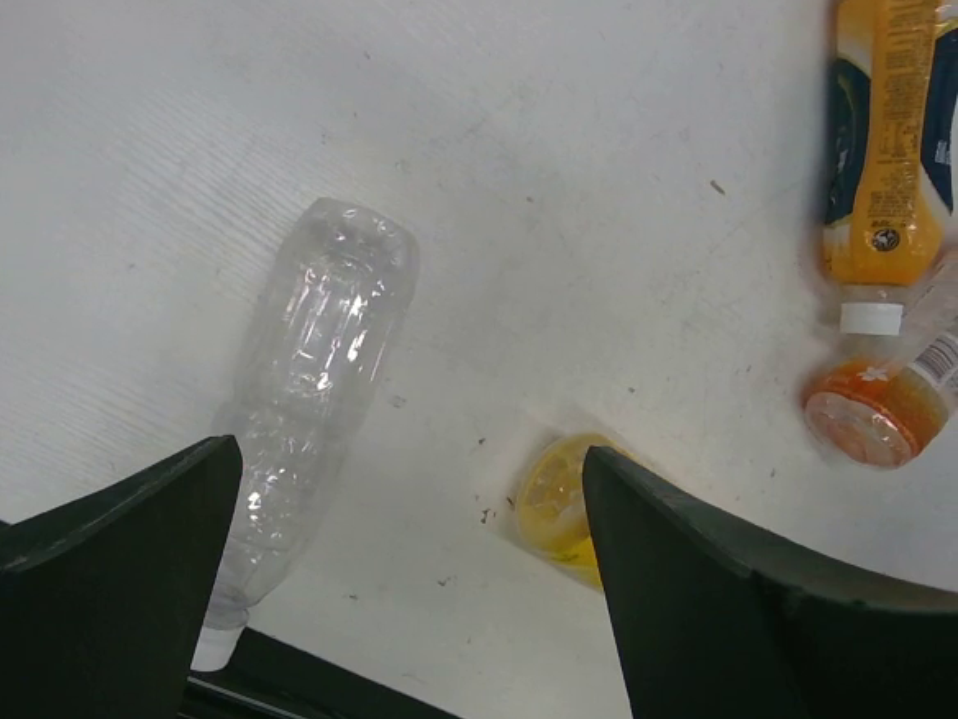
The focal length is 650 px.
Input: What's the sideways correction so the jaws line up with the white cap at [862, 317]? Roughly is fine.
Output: 0.26 m right
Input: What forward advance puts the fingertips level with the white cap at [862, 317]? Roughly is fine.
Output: ~0.19 m
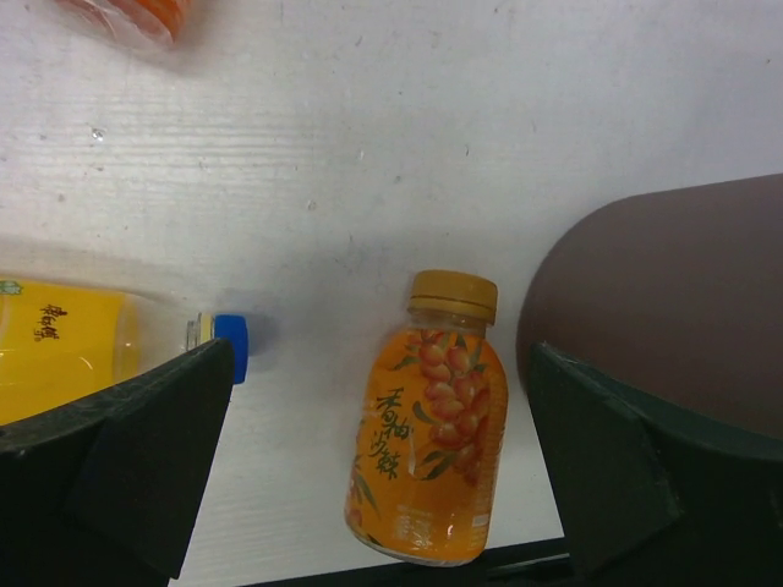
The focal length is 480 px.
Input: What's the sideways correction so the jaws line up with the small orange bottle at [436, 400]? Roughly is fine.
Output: 0.02 m right
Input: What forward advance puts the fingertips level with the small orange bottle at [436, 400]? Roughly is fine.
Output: ~0.01 m
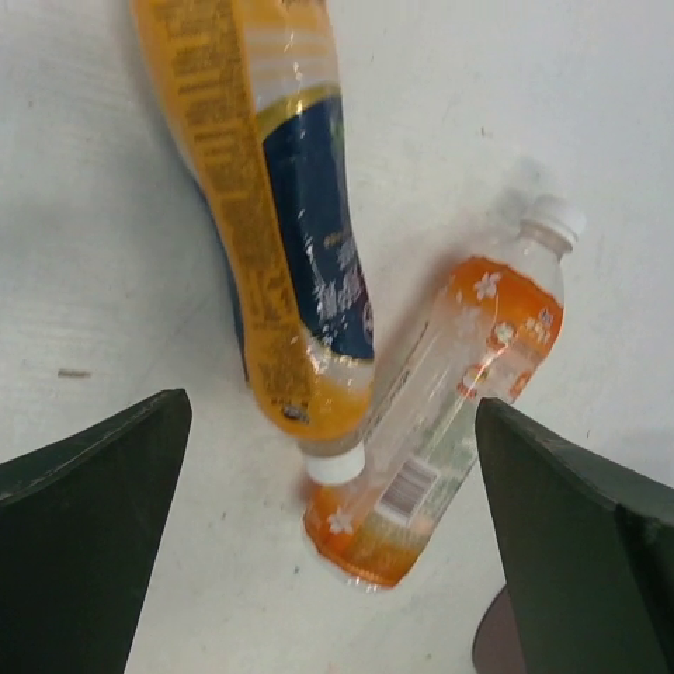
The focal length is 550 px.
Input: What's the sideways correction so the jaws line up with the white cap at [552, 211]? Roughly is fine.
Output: 0.11 m right
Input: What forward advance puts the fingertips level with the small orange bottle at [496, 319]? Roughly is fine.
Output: ~0.09 m
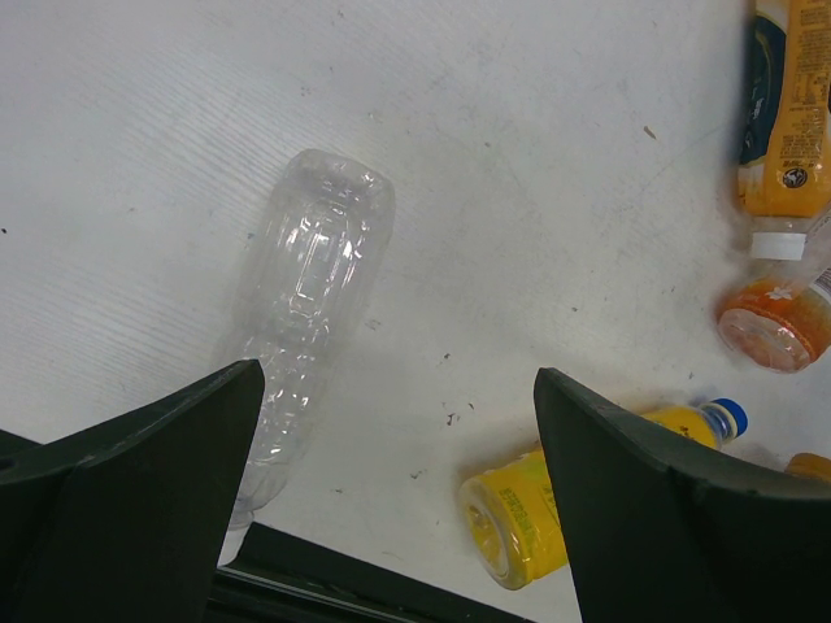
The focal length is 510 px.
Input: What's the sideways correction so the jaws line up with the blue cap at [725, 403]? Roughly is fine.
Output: 0.24 m right
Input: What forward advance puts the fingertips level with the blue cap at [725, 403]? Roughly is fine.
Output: ~0.11 m
